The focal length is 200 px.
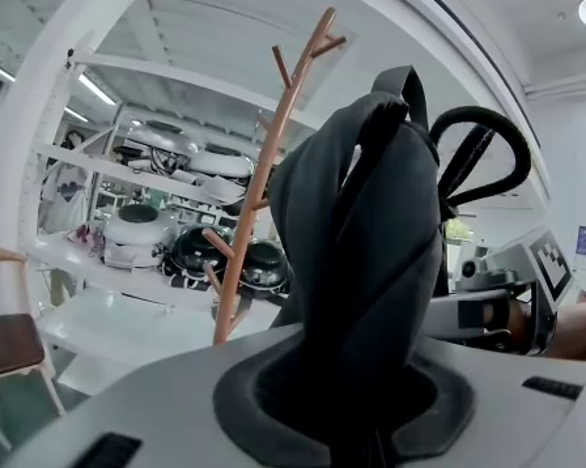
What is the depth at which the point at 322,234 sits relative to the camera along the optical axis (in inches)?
3.14

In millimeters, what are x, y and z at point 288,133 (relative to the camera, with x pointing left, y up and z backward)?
(46, 613, -1155)

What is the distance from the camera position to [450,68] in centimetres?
94.6

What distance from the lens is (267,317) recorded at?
0.950m

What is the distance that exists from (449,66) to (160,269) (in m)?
2.393

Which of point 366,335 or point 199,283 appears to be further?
point 199,283

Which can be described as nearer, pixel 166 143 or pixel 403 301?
pixel 403 301

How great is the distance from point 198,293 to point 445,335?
102.8 centimetres

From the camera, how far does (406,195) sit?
0.224 ft

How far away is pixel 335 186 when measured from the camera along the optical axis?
7.7 cm

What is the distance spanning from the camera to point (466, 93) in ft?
3.434

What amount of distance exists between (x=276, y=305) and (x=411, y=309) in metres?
0.998

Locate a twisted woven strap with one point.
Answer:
[521,160]

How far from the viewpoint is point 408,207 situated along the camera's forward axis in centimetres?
6.8

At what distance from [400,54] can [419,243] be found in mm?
1928

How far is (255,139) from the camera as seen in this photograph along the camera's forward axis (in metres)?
1.456

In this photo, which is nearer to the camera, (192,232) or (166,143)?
(166,143)

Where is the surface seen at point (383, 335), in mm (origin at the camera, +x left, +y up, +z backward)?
(-33, -40, -66)
